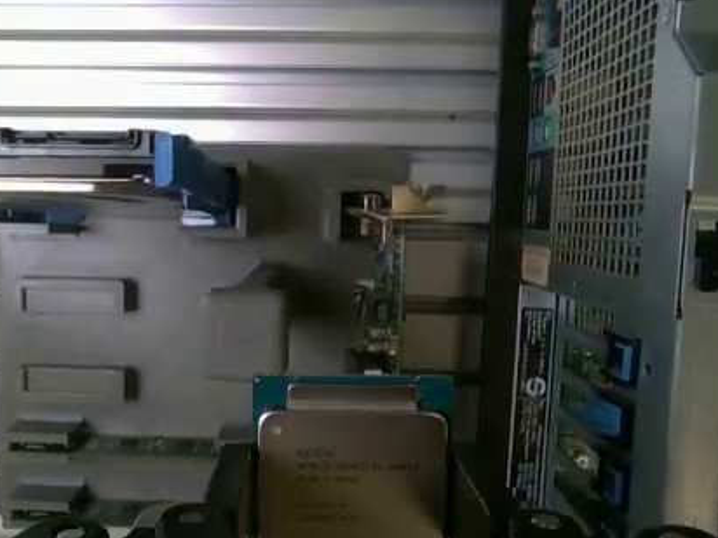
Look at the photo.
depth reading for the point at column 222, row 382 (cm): 35.8
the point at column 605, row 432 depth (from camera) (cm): 24.0
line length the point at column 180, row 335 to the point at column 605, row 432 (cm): 21.2
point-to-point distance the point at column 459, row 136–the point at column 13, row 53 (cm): 24.1
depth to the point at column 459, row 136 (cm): 36.5
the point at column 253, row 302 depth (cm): 22.0
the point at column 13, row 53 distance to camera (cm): 34.8
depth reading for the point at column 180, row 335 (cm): 35.5
